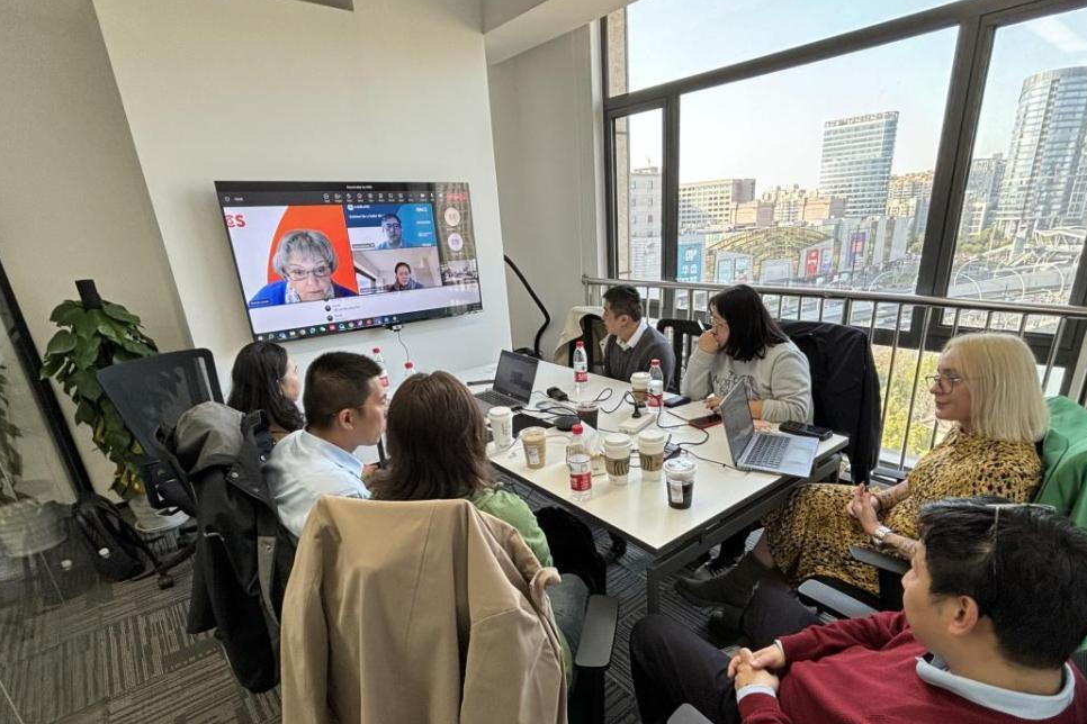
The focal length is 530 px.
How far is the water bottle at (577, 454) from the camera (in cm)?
162.2
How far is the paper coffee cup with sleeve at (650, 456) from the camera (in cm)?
170.2
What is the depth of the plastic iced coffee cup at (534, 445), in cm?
182.7
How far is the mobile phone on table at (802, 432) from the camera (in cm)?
200.2
